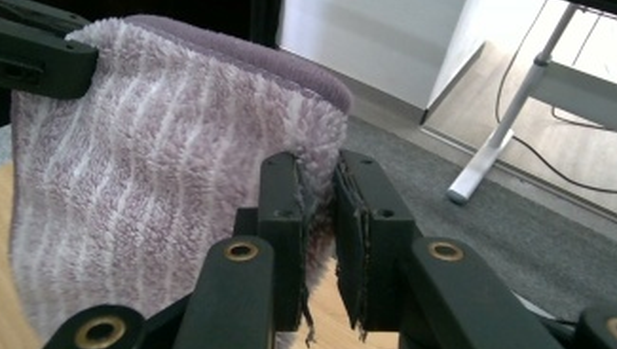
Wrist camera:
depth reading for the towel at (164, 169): 142 millimeters
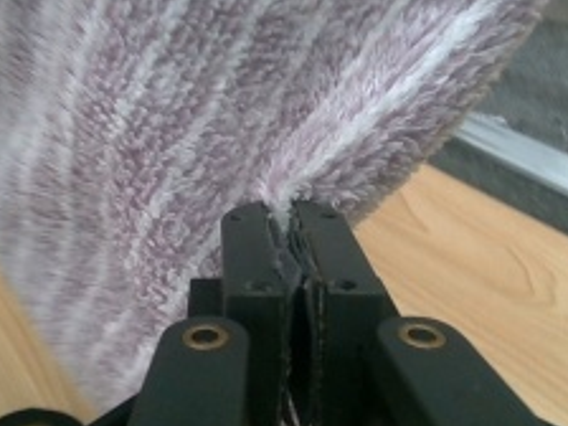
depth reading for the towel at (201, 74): 125 millimeters
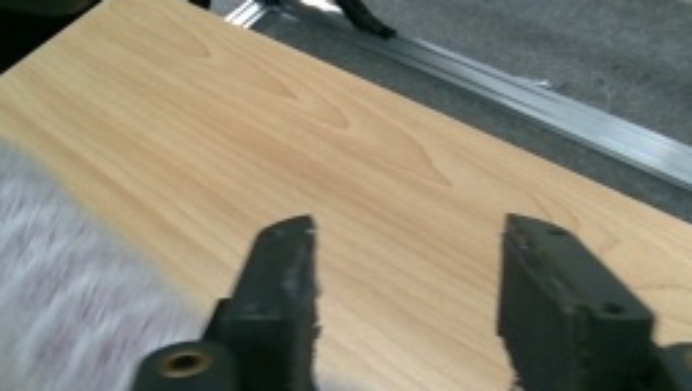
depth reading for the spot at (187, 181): 398 millimeters
